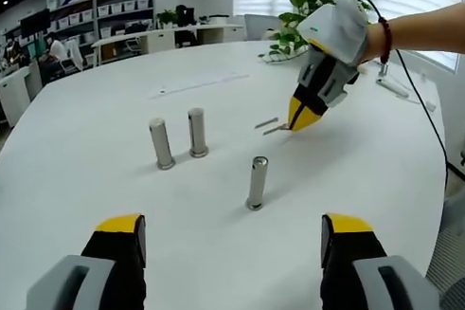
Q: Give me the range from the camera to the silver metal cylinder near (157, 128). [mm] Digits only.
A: 217
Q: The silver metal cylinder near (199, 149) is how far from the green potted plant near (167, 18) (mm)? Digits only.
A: 3361
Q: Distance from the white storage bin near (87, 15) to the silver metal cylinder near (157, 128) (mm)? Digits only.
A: 5179
